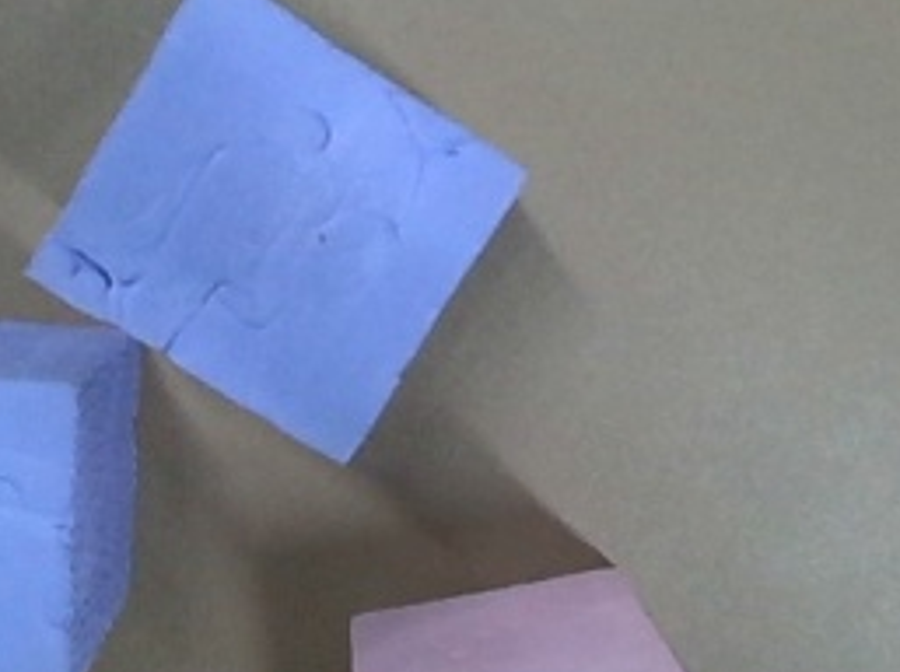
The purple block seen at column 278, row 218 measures 6.0 cm across.
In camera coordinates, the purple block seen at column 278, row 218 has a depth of 22.2 cm.
